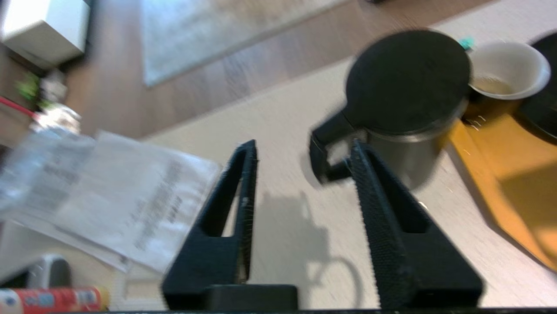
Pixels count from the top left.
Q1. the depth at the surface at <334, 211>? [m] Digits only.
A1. 0.447

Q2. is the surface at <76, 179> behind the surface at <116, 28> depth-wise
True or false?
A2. false

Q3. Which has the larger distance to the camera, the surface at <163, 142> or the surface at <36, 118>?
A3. surface at <36, 118>

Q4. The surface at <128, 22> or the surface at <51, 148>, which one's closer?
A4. surface at <51, 148>

